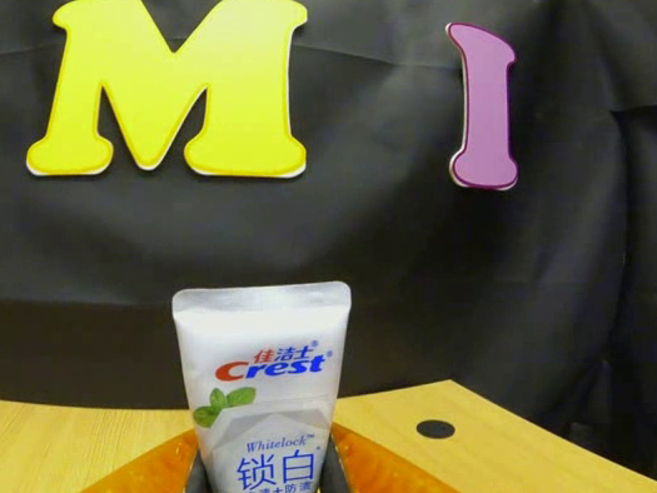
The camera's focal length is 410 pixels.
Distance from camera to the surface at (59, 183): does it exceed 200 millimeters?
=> Yes
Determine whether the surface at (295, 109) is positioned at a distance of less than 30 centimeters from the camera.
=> No
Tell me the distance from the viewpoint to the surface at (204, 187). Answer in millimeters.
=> Around 443 millimeters
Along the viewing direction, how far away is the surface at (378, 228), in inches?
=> Around 20.4 inches
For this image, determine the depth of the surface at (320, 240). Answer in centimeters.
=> Around 49.3 centimeters
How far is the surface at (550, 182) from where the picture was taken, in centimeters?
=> Around 60.3 centimeters
